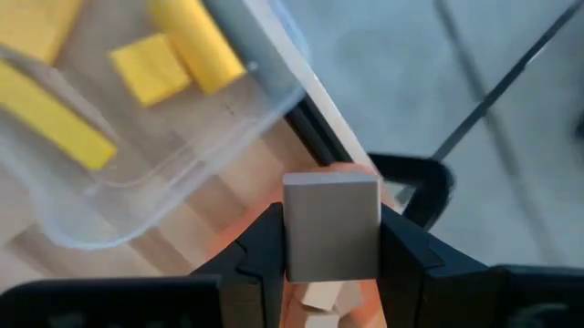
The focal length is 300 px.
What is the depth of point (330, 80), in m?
1.251
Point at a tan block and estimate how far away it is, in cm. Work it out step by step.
Location: (317, 294)
Edges: (294, 296), (338, 296)
Size in pixels = 338 − 294 = 44 px
Physical size ≈ 3.5 cm
Distance from the camera = focal length × physical size ÷ size in pixels = 300 × 3.5 ÷ 44 = 23.9 cm
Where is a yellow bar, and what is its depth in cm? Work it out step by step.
Location: (27, 101)
Edges: (39, 132), (60, 103)
Size in pixels = √((60 − 39)² + (132 − 103)²) = 36 px
Physical size ≈ 1.8 cm
Distance from the camera = focal length × physical size ÷ size in pixels = 300 × 1.8 ÷ 36 = 15.0 cm
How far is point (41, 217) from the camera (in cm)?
17.5
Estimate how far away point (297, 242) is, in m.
0.086
